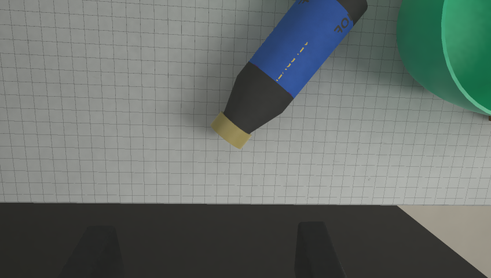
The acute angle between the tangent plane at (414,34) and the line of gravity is 7 deg.
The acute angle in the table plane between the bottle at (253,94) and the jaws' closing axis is 51 deg.
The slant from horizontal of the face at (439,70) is 88 deg.
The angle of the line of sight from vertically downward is 14 deg.
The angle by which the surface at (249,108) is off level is 20 deg.
